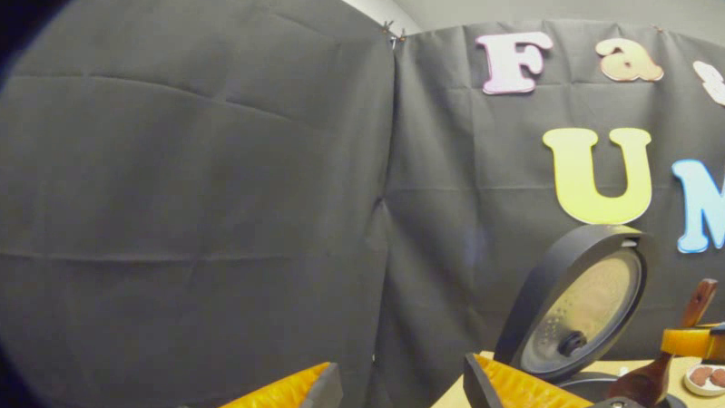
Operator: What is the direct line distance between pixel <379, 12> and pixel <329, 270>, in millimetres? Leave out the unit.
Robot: 2549
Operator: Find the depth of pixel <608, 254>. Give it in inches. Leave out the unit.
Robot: 8.6
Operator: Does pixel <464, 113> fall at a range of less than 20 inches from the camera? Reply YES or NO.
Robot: NO
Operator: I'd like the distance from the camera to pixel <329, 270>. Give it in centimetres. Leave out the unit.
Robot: 78.1
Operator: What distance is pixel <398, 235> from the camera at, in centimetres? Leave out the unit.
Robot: 95.5
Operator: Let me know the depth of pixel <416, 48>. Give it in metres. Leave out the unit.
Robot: 1.113
